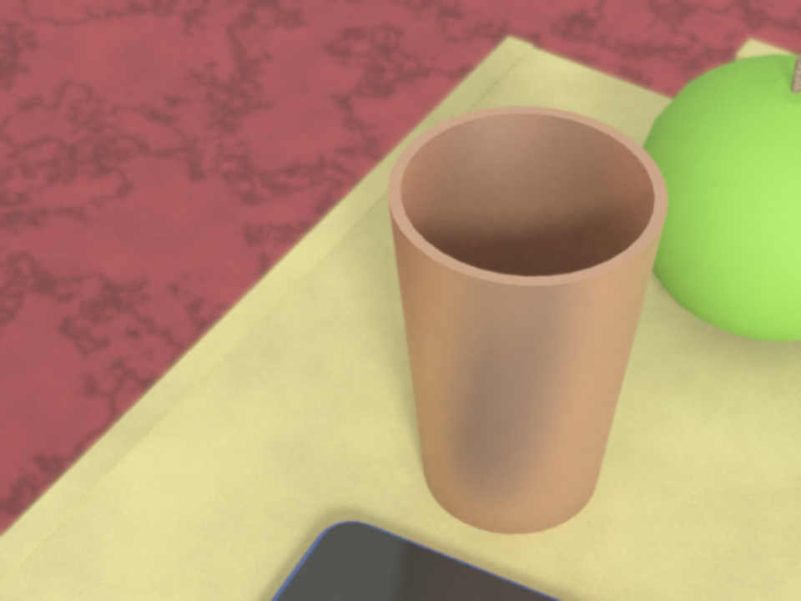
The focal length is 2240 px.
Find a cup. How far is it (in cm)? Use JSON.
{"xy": [516, 339], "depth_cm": 51.2}
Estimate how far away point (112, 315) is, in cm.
225.1
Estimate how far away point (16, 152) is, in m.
2.441
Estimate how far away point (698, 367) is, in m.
0.615
